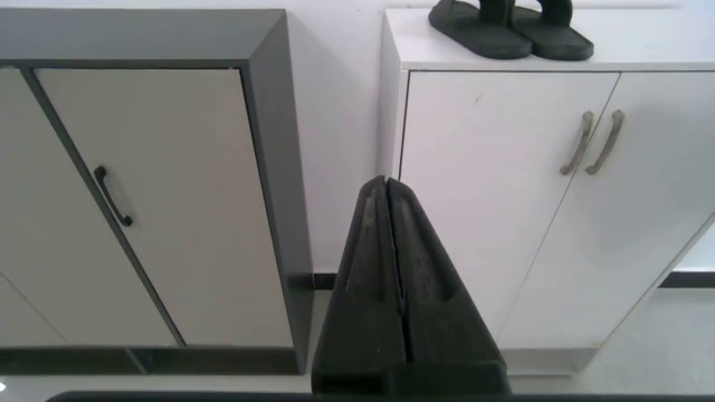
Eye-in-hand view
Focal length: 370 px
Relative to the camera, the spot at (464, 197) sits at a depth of 51 centimeters.
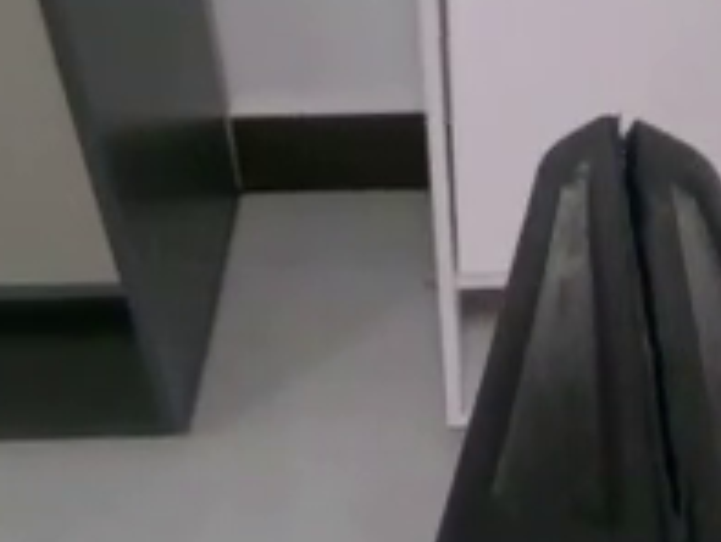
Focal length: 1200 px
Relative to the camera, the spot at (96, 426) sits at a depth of 78 centimeters.
